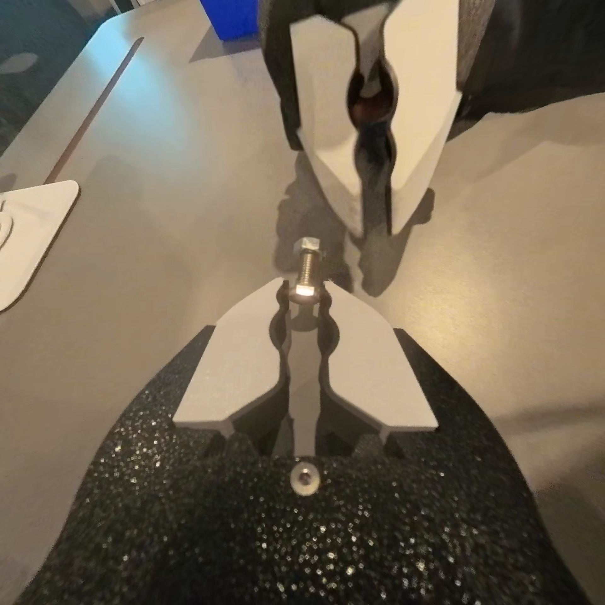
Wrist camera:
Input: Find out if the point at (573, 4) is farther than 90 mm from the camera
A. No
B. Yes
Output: B
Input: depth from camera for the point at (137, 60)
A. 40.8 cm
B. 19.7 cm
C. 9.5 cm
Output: A
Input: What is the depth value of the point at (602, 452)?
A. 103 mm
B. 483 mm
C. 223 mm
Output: A
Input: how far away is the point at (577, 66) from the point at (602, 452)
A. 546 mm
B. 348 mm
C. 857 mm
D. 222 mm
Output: D
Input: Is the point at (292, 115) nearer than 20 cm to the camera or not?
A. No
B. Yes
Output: B
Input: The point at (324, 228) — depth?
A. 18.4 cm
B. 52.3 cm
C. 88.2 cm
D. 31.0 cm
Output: A
